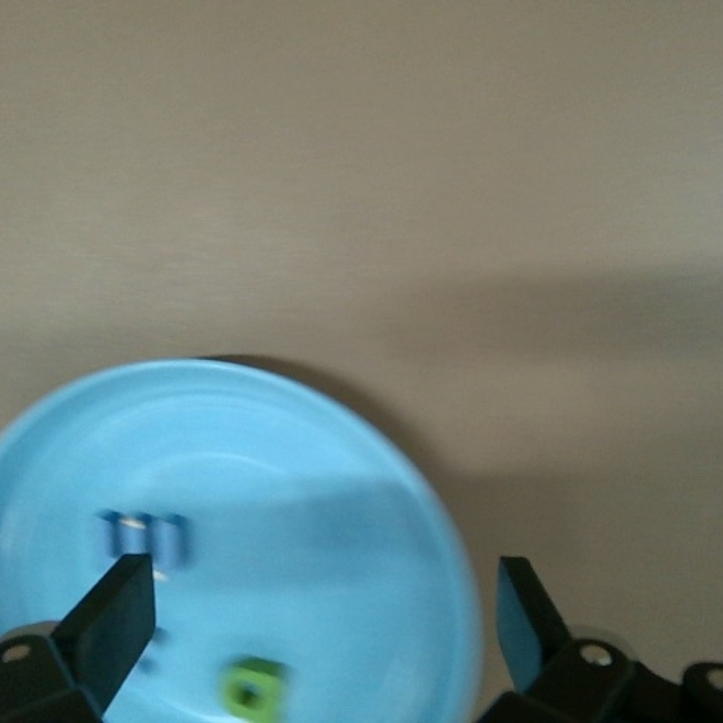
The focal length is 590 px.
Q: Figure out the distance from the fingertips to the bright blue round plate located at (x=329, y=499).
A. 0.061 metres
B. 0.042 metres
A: A
